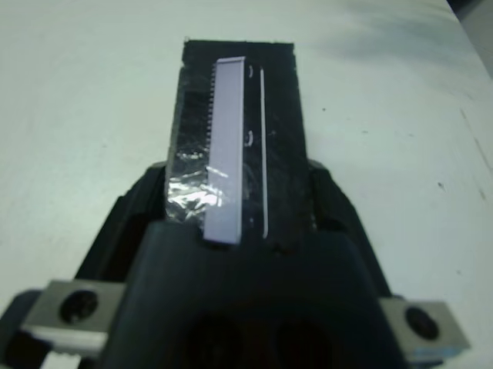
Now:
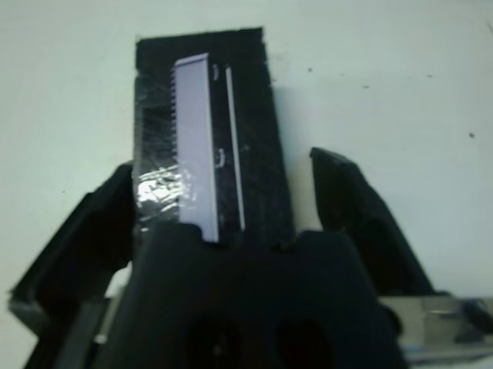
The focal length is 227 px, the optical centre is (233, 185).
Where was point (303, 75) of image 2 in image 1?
[314, 110]
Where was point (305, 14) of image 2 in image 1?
[323, 72]
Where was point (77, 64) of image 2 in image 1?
[146, 57]
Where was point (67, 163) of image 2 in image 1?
[120, 122]
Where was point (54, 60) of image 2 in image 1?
[128, 48]
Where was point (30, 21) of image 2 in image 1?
[114, 15]
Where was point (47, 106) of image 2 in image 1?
[114, 78]
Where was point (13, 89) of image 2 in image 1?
[88, 58]
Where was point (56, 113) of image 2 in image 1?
[121, 85]
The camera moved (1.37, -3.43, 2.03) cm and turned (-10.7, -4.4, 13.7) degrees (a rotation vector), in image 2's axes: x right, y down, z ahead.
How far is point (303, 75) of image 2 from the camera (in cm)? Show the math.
Same point in image 1: (314, 110)
Lens distortion: small
Corrected for the turn = (314, 110) rotated by (10.7, 4.4, -13.7) degrees = (315, 34)
Disparity in y = 34 - 75 = -41 px
Pixels from centre = 34 - 185 = -151 px
Depth = (focal length * move down - pixels from centre * move ahead) / disparity = (227 * (-3.43) - (-151) * 2.03) / (-41) = (-778.61 - (-306.53)) / (-41) = -472.08 / (-41) = 11.5 cm
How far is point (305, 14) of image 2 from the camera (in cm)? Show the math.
Same point in image 1: (323, 72)
Lens distortion: small
Corrected for the turn = (323, 72) rotated by (10.7, 4.4, -13.7) degrees = (317, -17)
Disparity in y = -17 - 14 = -31 px
Pixels from centre = -17 - 185 = -202 px
Depth = (focal length * move down - pixels from centre * move ahead) / disparity = (227 * (-3.43) - (-202) * 2.03) / (-31) = (-778.61 - (-410.06)) / (-31) = -368.55 / (-31) = 11.9 cm
